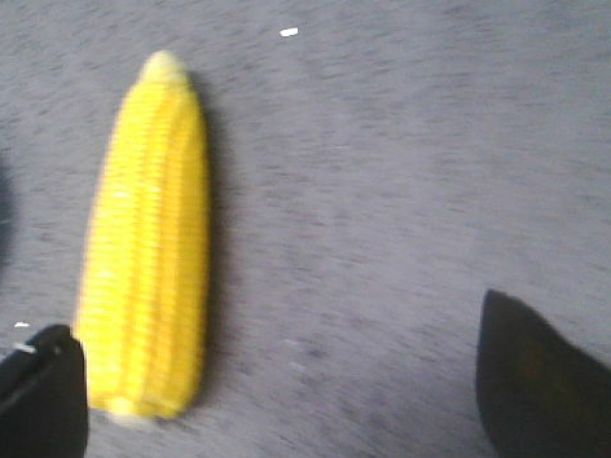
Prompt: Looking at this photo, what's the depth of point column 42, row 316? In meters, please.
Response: 0.301 m

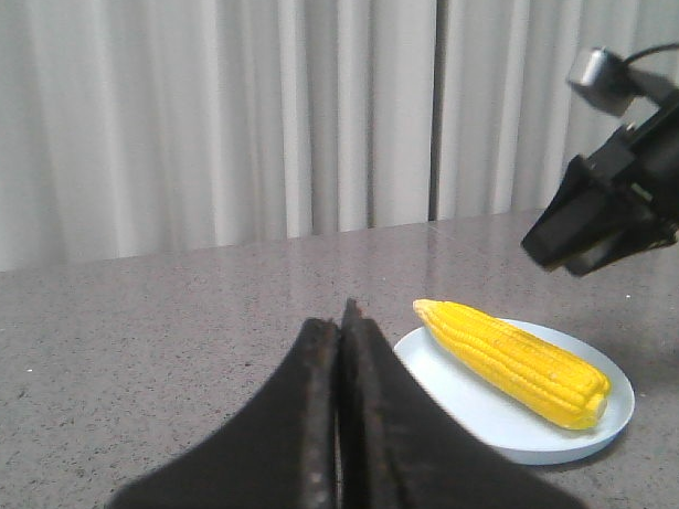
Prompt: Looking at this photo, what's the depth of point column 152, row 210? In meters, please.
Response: 0.765 m

